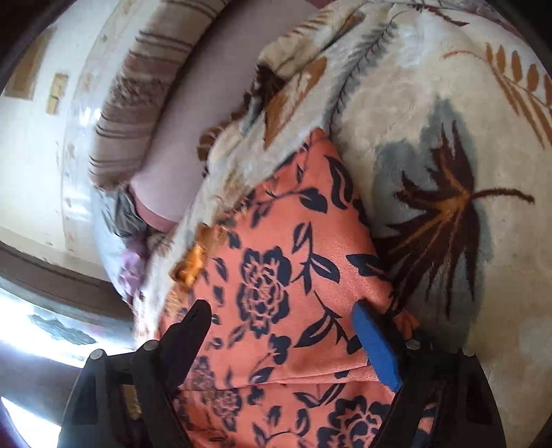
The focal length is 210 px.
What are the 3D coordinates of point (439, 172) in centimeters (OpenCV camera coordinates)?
(9.0, -4.0, 9.0)

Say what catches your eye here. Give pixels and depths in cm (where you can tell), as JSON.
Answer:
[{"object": "bright window", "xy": [41, 327]}, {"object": "blanket", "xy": [431, 103], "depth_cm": 9.1}]

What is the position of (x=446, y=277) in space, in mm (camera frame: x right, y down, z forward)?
(83, 17, 80)

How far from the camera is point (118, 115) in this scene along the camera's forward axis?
0.816 feet

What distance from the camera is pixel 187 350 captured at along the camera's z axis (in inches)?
3.33

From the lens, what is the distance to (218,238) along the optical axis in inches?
10.12

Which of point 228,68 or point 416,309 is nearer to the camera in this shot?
point 416,309

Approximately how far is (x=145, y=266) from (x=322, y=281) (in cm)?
66.2

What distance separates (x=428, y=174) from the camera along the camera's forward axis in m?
0.10

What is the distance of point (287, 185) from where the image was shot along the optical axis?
0.17 meters

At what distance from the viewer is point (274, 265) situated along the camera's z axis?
0.16 m

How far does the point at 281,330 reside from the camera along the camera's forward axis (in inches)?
5.73

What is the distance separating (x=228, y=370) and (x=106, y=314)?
1286 millimetres

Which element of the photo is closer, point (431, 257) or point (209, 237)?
point (431, 257)

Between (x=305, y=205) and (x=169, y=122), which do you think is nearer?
(x=305, y=205)

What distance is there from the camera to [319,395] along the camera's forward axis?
0.11m

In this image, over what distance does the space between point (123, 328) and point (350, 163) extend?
4.667 ft

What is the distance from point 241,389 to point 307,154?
217 millimetres
